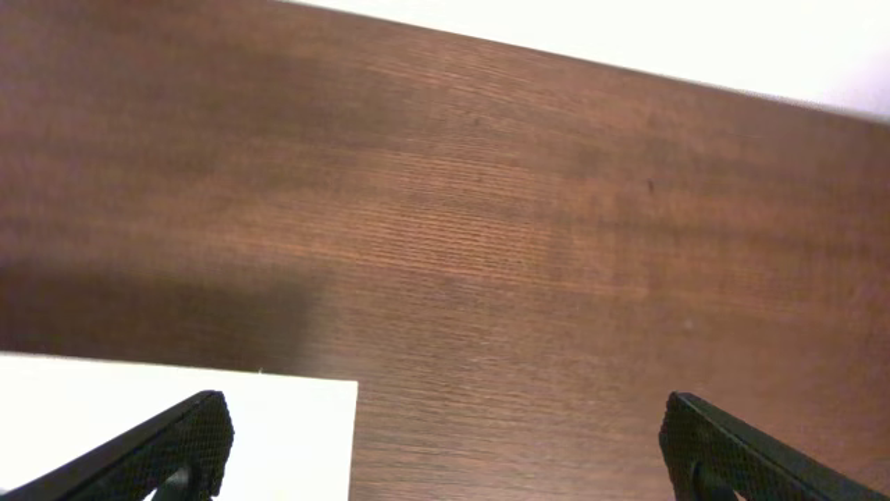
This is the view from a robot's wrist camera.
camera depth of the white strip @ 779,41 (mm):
252
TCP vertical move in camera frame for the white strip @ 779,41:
up
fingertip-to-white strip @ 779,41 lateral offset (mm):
189 right
